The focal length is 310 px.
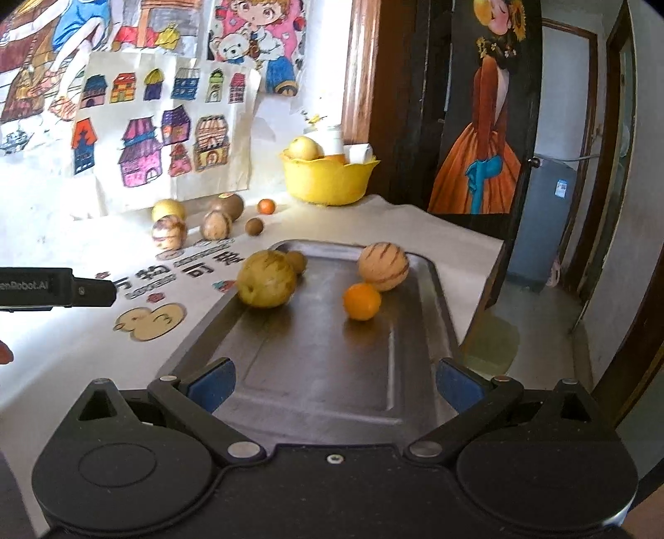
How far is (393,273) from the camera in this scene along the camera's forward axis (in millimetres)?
300

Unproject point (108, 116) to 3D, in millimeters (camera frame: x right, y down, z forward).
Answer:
(-332, -247, 311)

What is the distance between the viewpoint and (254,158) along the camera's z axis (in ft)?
1.952

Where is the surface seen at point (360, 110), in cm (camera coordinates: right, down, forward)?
(5.8, -40.2, 63.0)

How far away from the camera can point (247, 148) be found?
0.567 metres

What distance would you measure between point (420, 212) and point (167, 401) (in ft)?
2.100

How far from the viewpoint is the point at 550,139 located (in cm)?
170.4

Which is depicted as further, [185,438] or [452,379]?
[452,379]

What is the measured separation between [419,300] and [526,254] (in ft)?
5.874

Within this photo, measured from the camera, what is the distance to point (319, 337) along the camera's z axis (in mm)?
251

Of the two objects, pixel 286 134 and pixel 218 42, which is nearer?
pixel 218 42

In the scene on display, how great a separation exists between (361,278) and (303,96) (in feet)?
1.711

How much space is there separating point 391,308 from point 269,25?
60.9cm

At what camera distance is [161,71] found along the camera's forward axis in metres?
0.342

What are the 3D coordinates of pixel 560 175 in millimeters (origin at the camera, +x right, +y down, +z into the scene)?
(1346, -662, 1409)

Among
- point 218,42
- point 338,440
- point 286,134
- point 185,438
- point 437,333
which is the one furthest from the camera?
point 286,134

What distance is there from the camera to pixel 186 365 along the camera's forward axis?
195mm

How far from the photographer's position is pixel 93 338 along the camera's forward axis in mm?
211

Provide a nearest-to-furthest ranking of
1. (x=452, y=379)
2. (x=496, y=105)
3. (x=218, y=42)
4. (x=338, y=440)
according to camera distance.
(x=452, y=379) → (x=338, y=440) → (x=218, y=42) → (x=496, y=105)

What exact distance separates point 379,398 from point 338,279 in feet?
0.552

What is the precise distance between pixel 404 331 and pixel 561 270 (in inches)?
91.63

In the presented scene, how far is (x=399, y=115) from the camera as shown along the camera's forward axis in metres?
0.737

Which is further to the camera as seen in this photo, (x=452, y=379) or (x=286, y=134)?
(x=286, y=134)
